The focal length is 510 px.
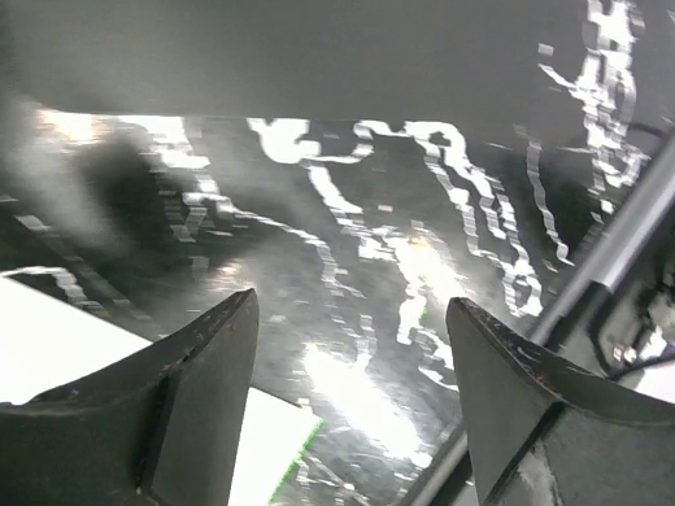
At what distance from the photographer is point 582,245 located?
0.30 meters

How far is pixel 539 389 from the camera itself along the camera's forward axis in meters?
0.08

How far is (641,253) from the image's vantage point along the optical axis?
334 millimetres

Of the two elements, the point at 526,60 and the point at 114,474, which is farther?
the point at 526,60

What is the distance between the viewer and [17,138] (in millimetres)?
133

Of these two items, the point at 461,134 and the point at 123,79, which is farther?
the point at 461,134

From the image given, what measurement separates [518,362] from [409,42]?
143 mm

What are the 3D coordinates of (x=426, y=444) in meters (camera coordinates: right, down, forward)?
(0.046, 0.098, 0.258)

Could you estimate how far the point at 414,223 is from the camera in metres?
0.22

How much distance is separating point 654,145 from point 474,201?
0.17 meters

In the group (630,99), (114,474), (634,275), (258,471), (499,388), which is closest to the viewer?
(114,474)

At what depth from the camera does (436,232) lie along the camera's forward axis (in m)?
0.23

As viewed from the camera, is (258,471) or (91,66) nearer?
(91,66)

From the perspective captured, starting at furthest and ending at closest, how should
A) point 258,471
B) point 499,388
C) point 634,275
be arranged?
point 634,275 → point 258,471 → point 499,388

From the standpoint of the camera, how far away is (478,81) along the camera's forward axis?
0.714ft

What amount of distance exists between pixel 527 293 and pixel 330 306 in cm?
13.2

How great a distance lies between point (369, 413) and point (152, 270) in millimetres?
120

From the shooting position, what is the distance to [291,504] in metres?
0.22

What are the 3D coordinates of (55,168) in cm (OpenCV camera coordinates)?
(-7.6, -2.3, 13.9)

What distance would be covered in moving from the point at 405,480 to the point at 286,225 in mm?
154

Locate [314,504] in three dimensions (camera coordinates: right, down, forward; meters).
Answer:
(-0.010, 0.110, 0.224)

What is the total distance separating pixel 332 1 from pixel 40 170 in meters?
0.11

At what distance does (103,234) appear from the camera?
0.15 m
